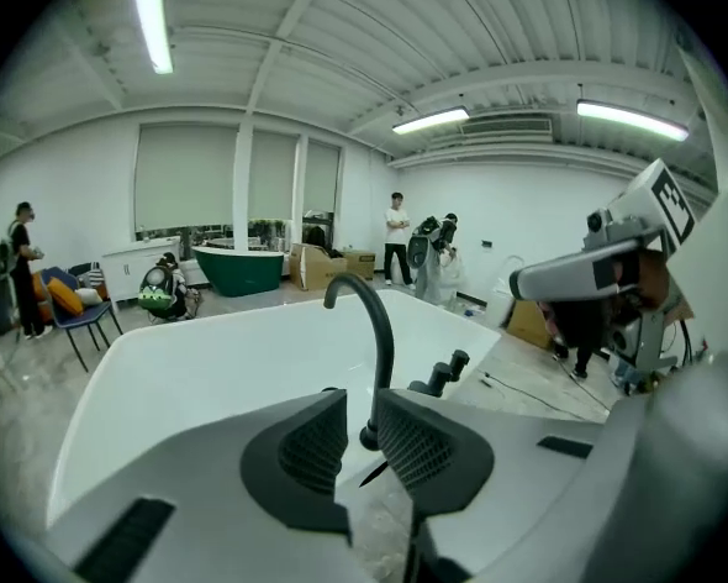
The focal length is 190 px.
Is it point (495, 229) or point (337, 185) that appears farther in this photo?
point (337, 185)

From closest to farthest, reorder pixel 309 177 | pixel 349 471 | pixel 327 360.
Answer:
pixel 349 471, pixel 327 360, pixel 309 177

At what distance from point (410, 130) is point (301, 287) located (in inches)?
111.01

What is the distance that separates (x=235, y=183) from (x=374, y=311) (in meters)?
3.201

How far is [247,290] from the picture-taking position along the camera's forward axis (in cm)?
223.2

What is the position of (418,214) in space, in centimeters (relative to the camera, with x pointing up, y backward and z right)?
(161.3, -368.1, 114.0)

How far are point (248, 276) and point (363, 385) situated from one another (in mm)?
2027

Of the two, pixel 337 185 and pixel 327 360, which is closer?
pixel 327 360

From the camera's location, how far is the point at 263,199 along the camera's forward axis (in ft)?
8.655

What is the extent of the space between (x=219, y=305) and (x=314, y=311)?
1.780 m

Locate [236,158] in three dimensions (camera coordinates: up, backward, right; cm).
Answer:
(197.4, -209.9, -184.6)

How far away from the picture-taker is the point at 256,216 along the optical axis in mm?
2658

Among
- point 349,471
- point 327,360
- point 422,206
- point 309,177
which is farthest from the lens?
point 422,206

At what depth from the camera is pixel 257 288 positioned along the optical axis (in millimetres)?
2333

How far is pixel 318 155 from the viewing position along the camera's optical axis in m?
2.882

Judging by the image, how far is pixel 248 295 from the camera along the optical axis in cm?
225.1

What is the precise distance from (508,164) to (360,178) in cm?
262.6

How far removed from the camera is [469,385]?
1147 millimetres

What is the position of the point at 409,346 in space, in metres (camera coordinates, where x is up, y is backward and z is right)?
(-0.330, -1.078, 0.272)

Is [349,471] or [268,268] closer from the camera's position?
[349,471]

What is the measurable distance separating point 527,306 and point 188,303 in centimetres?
382.4

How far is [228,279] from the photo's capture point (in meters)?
2.001

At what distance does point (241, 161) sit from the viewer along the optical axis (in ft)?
7.073
